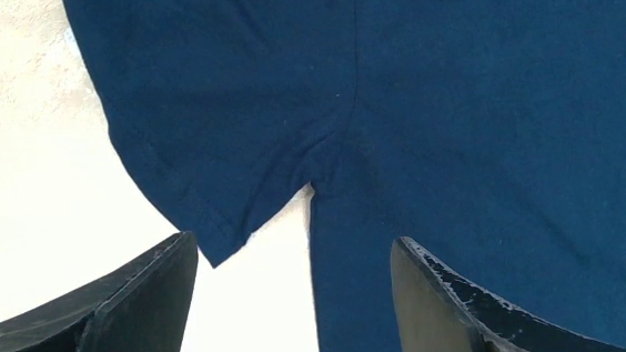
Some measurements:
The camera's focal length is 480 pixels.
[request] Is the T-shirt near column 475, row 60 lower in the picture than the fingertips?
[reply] No.
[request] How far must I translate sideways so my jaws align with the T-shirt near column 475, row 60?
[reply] Approximately 9.9cm right.
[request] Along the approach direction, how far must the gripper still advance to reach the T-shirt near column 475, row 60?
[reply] 15.0cm from the fingertips.
